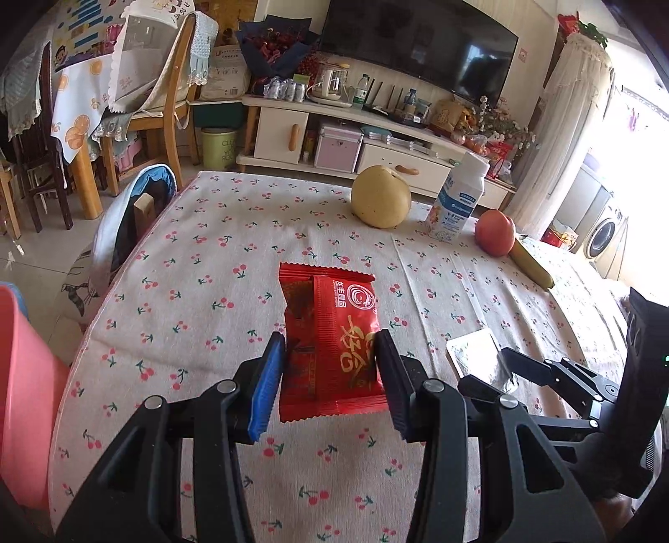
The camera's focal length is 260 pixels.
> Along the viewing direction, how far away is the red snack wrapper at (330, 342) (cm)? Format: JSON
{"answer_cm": 11.1}
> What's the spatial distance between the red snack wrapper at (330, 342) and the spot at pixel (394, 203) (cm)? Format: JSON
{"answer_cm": 23.5}
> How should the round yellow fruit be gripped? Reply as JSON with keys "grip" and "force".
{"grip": "around the sides at its widest part", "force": "gentle"}
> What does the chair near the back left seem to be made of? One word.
Wood
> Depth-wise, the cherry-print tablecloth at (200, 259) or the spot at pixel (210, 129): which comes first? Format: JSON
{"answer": "cherry-print tablecloth at (200, 259)"}
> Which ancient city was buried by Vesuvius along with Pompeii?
Herculaneum
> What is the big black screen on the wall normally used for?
Watching shows and films
